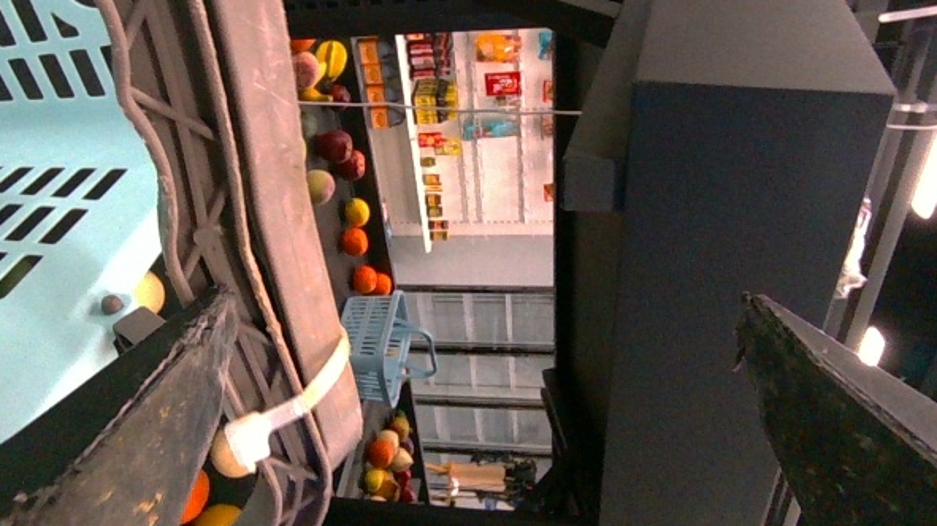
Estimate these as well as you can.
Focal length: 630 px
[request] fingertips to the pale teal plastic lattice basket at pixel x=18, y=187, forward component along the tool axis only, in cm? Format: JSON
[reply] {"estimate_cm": 17.0}
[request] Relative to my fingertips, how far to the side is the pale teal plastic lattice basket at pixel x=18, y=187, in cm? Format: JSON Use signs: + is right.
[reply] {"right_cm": -19.7}
